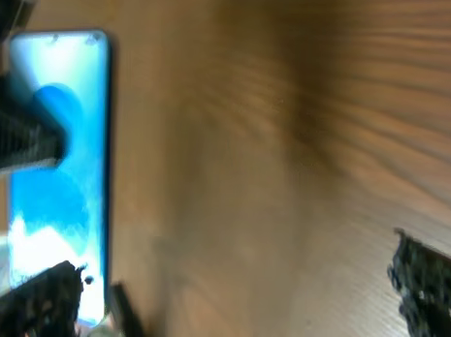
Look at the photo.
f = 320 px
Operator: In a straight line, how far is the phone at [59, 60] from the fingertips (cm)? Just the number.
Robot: 13.7
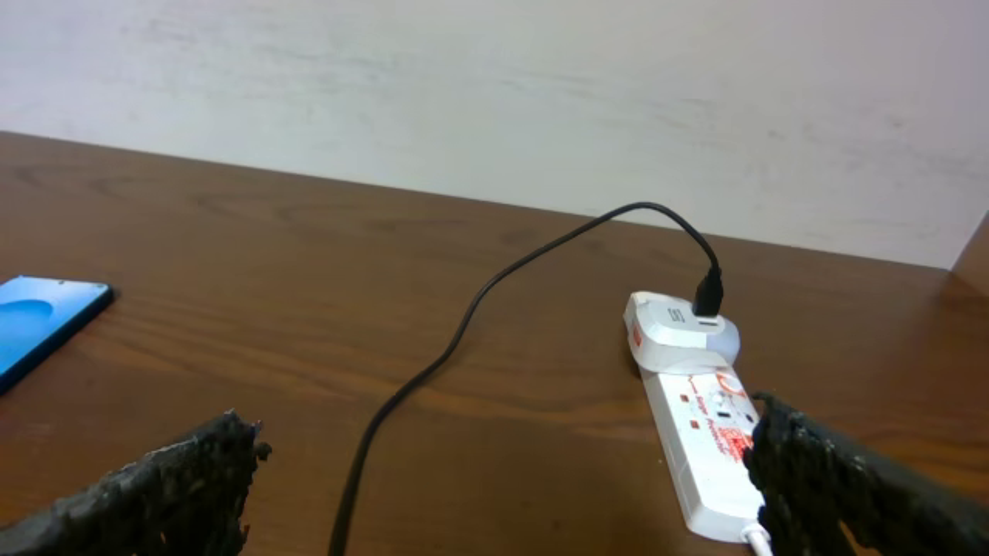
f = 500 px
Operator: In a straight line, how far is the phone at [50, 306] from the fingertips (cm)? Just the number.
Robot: 40.0
